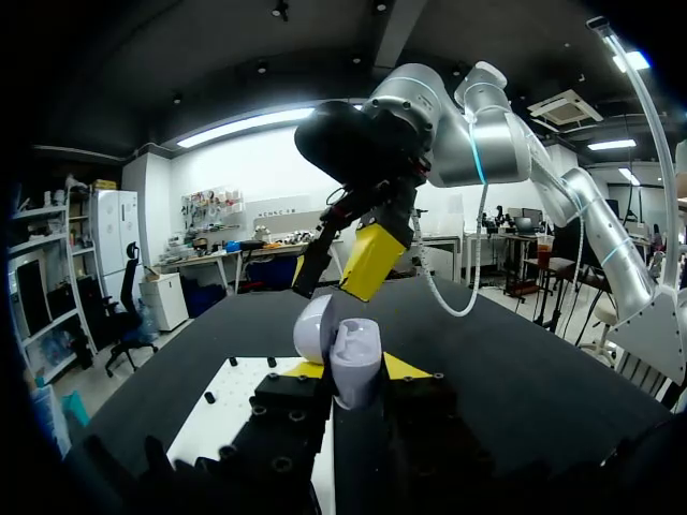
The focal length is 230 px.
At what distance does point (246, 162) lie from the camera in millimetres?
2747

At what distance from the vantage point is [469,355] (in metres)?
0.269

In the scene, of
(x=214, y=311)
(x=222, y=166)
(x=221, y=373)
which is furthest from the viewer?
(x=222, y=166)

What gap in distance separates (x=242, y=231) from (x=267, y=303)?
9.177ft

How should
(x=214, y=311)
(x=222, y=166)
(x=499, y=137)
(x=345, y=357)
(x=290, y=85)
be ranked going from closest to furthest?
(x=345, y=357), (x=499, y=137), (x=214, y=311), (x=290, y=85), (x=222, y=166)

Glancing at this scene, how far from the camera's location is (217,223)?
2.801 meters

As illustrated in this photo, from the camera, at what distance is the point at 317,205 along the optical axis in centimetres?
294.9

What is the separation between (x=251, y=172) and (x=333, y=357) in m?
3.413

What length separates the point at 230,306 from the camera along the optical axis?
533 millimetres

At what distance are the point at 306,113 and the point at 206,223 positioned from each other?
2.126 m

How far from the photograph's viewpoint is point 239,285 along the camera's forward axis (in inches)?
99.81

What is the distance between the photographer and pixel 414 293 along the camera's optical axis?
550 millimetres

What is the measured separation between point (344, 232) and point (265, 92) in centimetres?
230.6

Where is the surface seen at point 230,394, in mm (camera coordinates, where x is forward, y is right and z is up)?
(202, -150, -144)

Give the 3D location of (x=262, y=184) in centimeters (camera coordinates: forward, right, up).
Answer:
(282.5, -136.8, 121.6)

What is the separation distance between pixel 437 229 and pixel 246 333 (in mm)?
2962

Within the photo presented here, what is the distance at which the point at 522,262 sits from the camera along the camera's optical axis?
2785 millimetres

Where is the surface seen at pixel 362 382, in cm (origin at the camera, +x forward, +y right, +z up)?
(9.8, 0.1, -5.3)

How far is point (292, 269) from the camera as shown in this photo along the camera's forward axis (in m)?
2.733

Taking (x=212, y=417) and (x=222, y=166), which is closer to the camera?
(x=212, y=417)

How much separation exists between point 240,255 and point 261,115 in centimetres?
181.1

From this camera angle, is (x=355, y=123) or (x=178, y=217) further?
(x=178, y=217)

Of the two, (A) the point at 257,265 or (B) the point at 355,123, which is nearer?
(B) the point at 355,123
